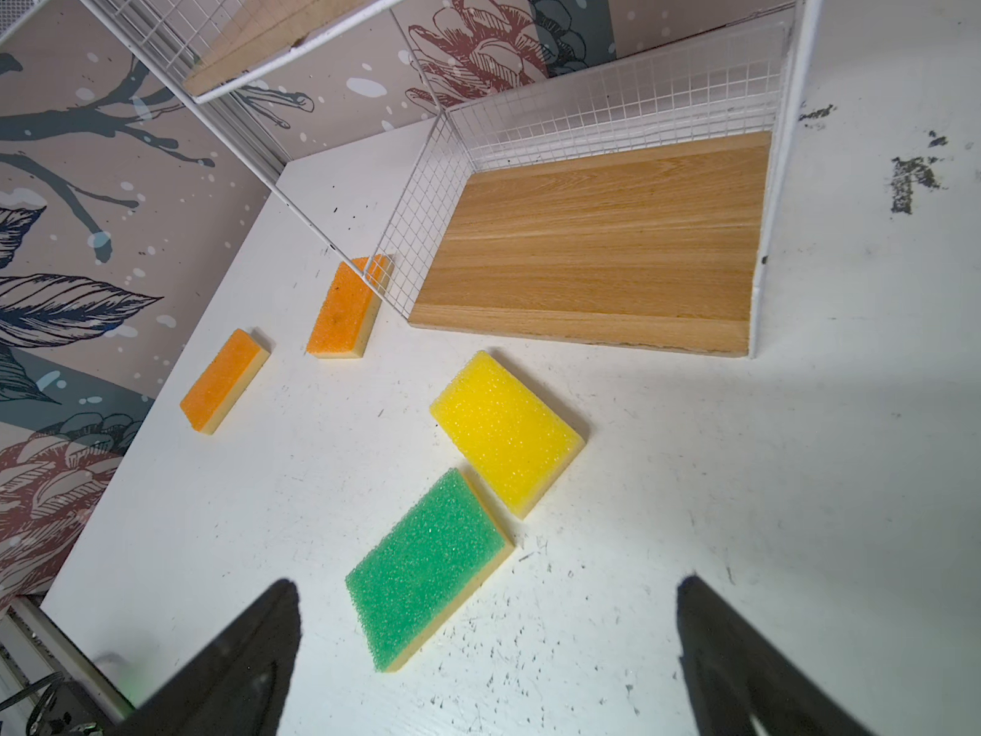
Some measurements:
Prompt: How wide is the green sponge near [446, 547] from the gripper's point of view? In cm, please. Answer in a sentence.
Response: The width across the green sponge near [446, 547] works out to 7.2 cm.

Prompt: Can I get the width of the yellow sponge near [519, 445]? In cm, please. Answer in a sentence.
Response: The yellow sponge near [519, 445] is approximately 6.7 cm in width.

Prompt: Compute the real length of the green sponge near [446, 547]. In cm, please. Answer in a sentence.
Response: End to end, the green sponge near [446, 547] spans about 11.6 cm.

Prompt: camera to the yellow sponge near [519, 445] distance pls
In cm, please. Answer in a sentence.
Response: The scene depth at the yellow sponge near [519, 445] is 29.8 cm.

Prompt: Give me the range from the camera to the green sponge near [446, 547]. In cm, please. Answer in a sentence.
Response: The estimated depth of the green sponge near [446, 547] from the camera is 28.8 cm.

